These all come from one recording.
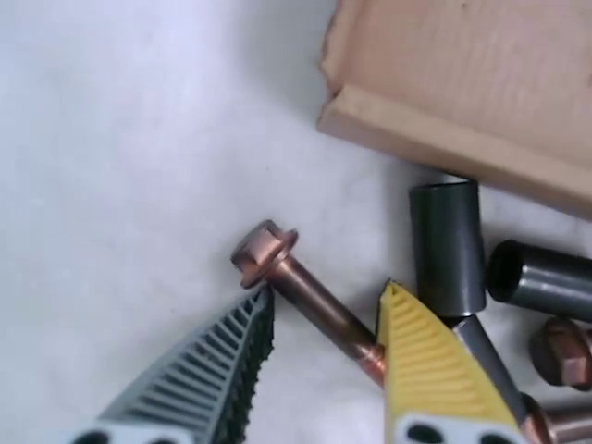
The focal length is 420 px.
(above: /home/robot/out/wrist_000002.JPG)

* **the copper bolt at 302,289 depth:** 5.3in
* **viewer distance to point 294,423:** 6.2in
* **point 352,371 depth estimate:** 6.4in
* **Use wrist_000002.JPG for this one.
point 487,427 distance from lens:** 3.1in
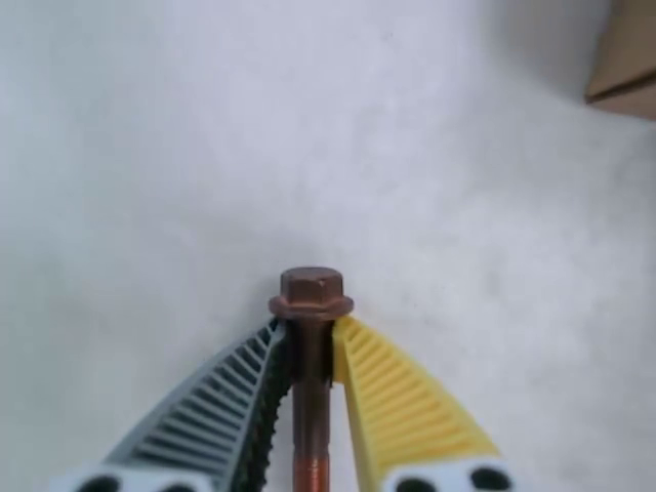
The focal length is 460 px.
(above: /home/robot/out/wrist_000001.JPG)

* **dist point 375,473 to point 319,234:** 3.2in
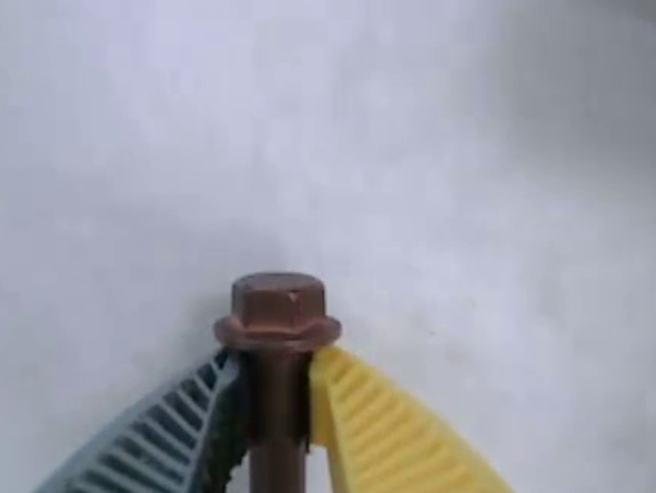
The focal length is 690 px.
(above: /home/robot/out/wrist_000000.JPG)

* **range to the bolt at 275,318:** 4.8in
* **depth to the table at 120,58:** 5.7in
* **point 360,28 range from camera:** 5.9in
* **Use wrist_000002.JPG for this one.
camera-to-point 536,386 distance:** 6.8in
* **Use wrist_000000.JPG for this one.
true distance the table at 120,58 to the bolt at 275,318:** 2.6in
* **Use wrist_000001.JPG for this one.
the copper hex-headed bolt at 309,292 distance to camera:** 4.8in
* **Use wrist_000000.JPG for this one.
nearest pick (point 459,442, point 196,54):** point 459,442
